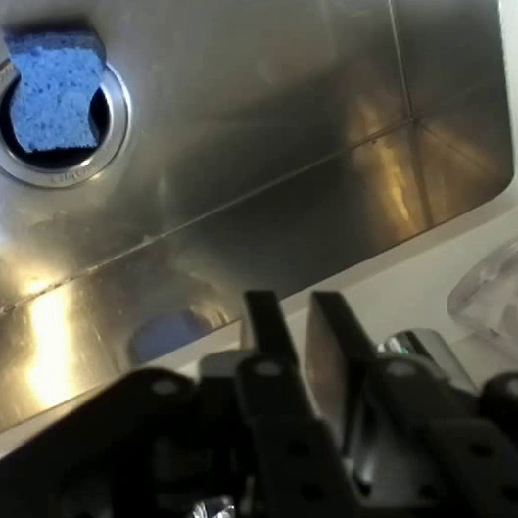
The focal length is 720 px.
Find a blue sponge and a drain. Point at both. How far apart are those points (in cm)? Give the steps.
Blue sponge: pixel (55, 99), depth ≈ 55.0 cm
Drain: pixel (118, 115), depth ≈ 57.5 cm
Difference across the image ≈ 4.8 cm
Depth difference = 57.5 - 55.0 = 2.5 cm
Straight-line distance = √(difference across the image² + depth difference²) = √(4.8² + 2.5²) = 5.4 cm
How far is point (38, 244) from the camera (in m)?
0.62
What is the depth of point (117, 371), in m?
0.59
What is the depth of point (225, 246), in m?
0.63
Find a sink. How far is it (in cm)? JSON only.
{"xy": [216, 51], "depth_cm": 56.5}
